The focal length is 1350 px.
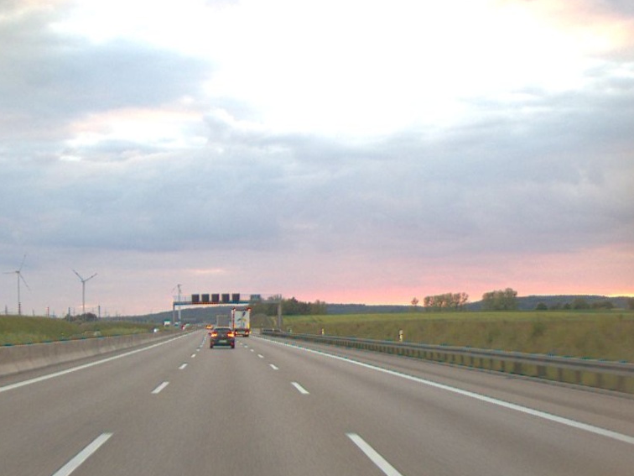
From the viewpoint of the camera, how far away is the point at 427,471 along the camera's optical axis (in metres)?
14.5

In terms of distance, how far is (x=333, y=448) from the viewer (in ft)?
55.9

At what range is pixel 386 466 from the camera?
49.2 ft

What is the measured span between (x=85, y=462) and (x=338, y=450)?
132 inches

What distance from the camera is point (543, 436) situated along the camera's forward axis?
1922 cm

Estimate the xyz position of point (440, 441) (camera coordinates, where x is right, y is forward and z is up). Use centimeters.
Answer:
(169, 1842, -264)

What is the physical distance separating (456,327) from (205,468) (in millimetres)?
60157

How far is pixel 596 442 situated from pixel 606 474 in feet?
13.3

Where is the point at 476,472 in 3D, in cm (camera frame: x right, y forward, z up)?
(172, 1453, -240)

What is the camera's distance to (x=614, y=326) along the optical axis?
45.6 meters

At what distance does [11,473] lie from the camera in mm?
13792

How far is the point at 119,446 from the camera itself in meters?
17.0

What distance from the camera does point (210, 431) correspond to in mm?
19482

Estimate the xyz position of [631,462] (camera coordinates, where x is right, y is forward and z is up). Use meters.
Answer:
(3.60, 15.53, -2.46)

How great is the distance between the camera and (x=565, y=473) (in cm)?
1436
